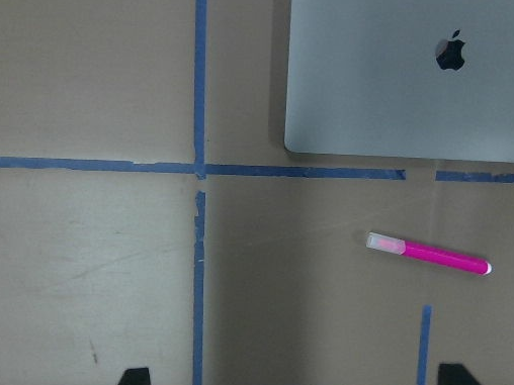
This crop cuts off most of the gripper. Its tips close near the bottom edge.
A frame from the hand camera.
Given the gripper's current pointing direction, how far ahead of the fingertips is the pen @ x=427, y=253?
About 30.7 cm, forward only.
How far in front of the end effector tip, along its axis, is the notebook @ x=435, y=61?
I'd say 30.3 cm.
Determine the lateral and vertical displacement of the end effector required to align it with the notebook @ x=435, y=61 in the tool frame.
Move 16.0 cm to the right and 16.6 cm up.
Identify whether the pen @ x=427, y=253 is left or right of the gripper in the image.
The answer is right.
